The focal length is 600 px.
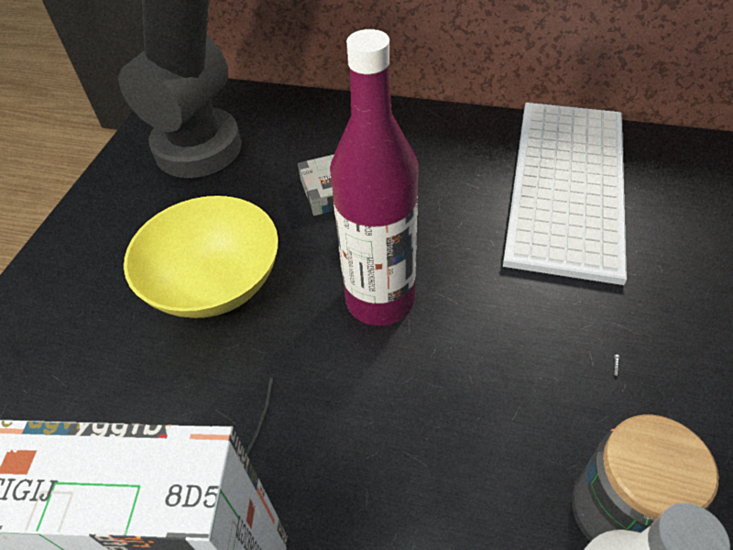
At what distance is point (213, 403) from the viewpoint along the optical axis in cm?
58.5

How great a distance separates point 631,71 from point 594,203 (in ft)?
0.898

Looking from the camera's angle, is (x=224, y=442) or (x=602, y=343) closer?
(x=224, y=442)

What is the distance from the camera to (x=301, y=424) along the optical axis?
1.858 feet

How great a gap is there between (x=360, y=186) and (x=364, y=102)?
0.229ft

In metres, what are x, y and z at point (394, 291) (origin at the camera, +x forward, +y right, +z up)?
(0.593, 0.028, -0.016)

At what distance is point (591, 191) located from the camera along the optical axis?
724 mm

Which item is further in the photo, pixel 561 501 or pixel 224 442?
pixel 561 501

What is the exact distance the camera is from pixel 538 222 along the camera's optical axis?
695 millimetres

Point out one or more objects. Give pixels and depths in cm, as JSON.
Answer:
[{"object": "bowl", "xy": [202, 257], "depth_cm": 70.0}, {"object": "keyboard", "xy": [569, 195], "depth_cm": 72.5}, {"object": "bottle", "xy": [375, 192], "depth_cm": 48.9}, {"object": "jar", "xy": [642, 476], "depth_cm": 41.3}]

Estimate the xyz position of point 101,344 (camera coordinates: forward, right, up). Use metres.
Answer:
(0.636, -0.281, -0.073)

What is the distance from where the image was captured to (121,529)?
1.003ft

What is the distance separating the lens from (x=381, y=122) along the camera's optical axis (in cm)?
46.3

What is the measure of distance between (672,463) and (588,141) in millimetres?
482

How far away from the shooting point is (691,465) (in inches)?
16.39

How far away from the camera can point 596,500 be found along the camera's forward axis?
0.445 m

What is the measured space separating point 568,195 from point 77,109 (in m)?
1.876

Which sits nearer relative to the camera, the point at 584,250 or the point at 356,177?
the point at 356,177
